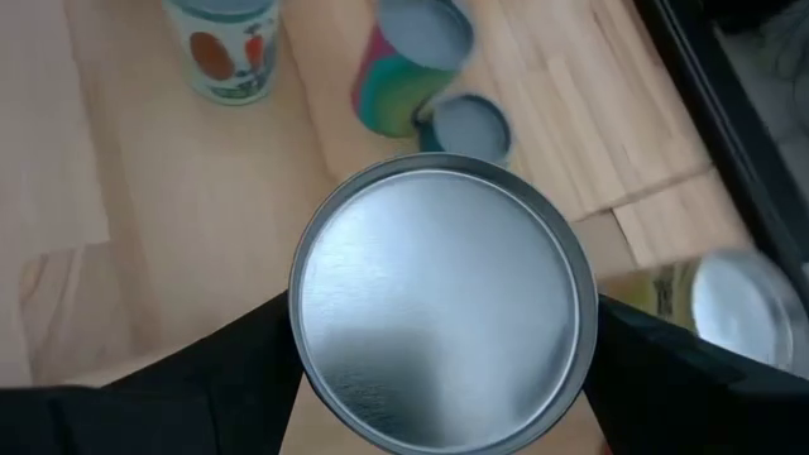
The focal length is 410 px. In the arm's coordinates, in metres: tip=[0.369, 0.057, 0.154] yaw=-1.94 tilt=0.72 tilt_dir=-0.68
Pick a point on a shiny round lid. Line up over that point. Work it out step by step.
Shiny round lid: pixel (443, 303)
Going straight down, the gripper lands at: (441, 300)
Gap right in the picture ≈ -0.006 m
Gap up in the picture ≈ -0.003 m
Picture right, in the arm's axes = (cos(yaw), sin(yaw)) = (cos(-1.94), sin(-1.94)) = (-0.361, -0.933)
Picture up, in the arm's axes = (-sin(yaw), cos(yaw)) = (0.933, -0.361)
Move = gap right · picture right + gap up · picture up = -0.006 · (-0.361, -0.933) + (-0.003) · (0.933, -0.361) = (-0.001, 0.007) m
Goal = tip + move = (0.369, 0.057) + (-0.001, 0.007) = (0.368, 0.064) m
Length of the move = √((-0.001)² + 0.007²) = 0.007 m
Lined up already (within 0.02 m)? 0.007 < 0.02, so yes
